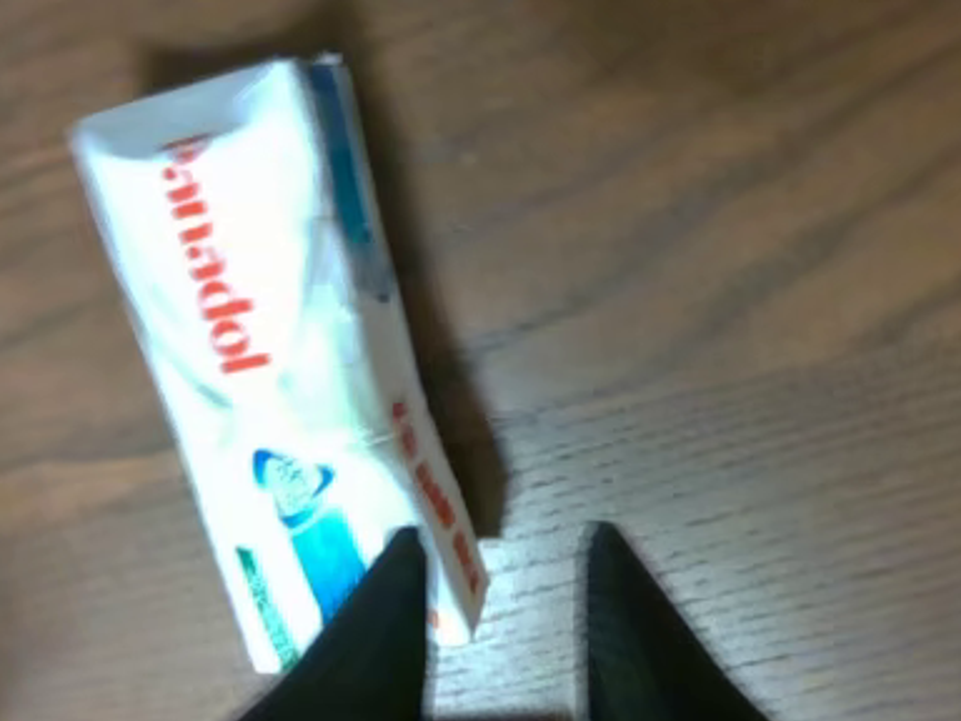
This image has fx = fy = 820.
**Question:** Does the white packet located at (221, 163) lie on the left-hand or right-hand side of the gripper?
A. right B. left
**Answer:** B

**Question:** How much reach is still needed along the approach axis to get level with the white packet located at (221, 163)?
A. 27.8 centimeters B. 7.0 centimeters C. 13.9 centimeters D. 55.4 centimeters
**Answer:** B

